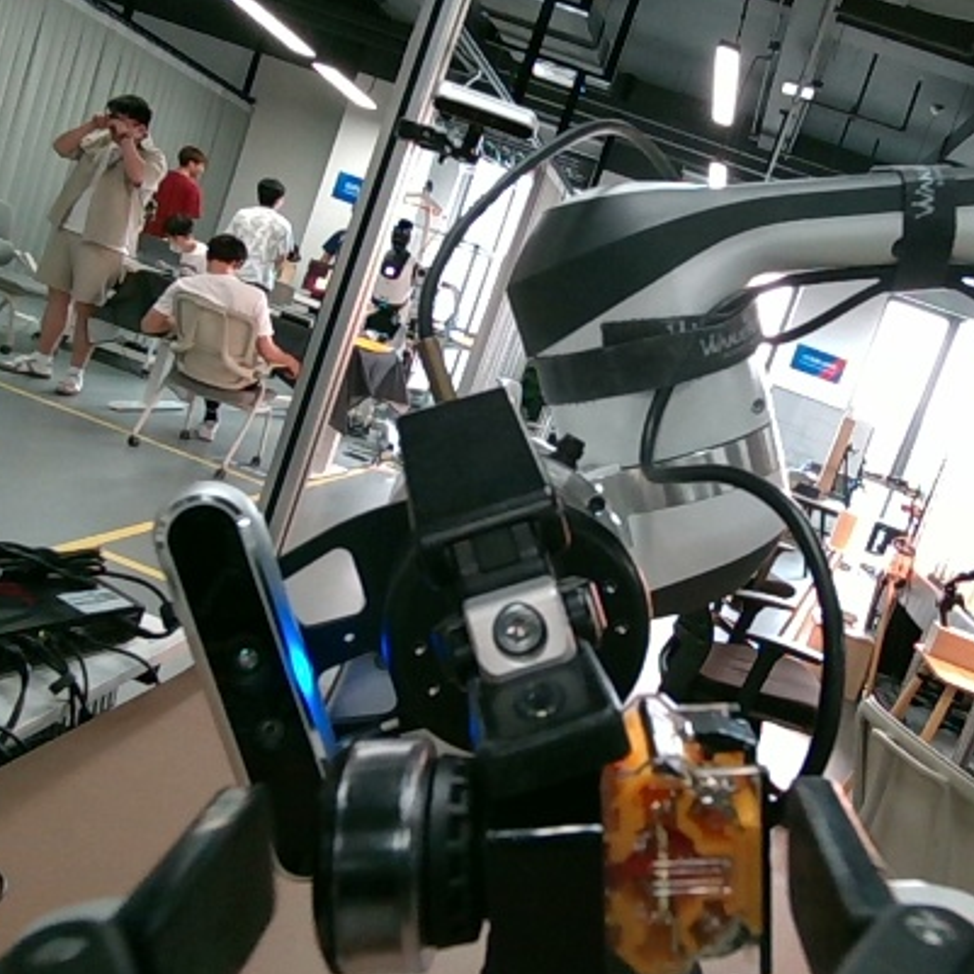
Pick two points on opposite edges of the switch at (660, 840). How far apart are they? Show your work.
Actual span ≈ 2.4 cm
Edge pixels: (603, 840), (763, 840)
Apparent span = 763 - 603 = 160 px
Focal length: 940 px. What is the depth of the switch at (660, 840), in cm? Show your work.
Depth = focal length × actual span / apparent span = 940 × 2.4 / 160 = 14.1 cm
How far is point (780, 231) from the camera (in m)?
0.373
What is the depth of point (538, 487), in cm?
20.5
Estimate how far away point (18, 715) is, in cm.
90.7
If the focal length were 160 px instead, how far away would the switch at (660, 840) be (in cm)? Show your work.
Depth = focal length × actual span / apparent span = 160 × 2.4 / 160 = 2.4 cm
